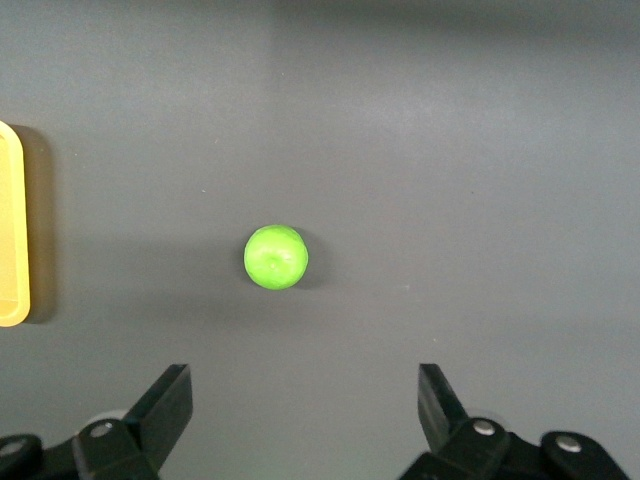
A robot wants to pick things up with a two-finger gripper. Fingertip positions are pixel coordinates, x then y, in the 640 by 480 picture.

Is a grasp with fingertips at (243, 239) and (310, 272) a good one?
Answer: Yes

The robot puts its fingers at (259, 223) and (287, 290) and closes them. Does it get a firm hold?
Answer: Yes

